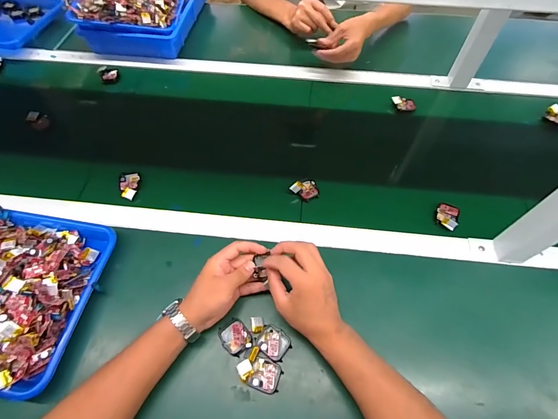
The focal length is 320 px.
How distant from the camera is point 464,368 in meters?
0.44

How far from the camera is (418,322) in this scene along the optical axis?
473 millimetres

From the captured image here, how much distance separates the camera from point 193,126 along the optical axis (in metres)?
0.81

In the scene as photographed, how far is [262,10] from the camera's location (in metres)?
0.87

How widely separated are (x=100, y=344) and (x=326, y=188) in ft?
1.51

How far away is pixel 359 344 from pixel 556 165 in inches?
20.66

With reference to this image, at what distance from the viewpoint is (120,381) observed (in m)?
0.38

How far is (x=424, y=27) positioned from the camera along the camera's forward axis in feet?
2.94

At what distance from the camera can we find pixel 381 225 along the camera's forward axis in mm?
613

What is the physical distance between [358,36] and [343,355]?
2.114 ft

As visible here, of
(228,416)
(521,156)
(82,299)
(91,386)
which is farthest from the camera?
(521,156)

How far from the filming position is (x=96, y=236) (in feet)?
1.70

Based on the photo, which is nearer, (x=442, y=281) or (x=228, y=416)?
(x=228, y=416)

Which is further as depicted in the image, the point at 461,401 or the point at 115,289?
the point at 115,289

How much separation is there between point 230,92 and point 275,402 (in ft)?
2.70

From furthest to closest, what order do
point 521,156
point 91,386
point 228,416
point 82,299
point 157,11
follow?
point 157,11
point 521,156
point 82,299
point 228,416
point 91,386

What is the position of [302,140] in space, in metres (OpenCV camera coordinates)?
(0.087, -0.259, 1.209)

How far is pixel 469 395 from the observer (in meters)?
0.42

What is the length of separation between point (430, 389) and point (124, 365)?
396 mm

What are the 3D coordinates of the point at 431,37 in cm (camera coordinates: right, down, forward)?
(41.5, -46.9, 87.6)

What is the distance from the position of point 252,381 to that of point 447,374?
0.27 m

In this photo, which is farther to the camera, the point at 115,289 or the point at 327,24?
the point at 327,24

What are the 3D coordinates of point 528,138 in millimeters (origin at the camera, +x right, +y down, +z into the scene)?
(511, -146, 657)
